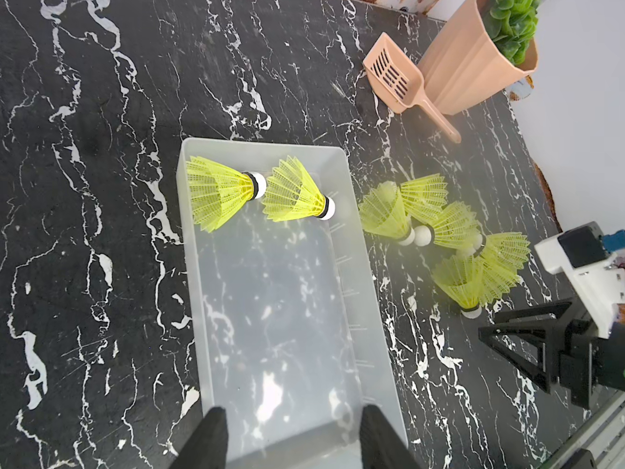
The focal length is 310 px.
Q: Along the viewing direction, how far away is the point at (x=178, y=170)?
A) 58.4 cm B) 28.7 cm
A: B
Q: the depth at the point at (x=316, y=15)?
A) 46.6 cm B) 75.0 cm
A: A
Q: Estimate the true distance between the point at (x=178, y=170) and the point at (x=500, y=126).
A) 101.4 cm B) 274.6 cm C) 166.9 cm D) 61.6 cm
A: D
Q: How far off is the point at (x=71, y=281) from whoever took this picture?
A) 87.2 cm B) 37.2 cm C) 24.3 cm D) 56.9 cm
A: C
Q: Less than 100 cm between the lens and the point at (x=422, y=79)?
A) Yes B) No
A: A
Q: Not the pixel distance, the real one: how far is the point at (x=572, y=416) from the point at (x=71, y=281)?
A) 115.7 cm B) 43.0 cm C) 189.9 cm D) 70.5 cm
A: D
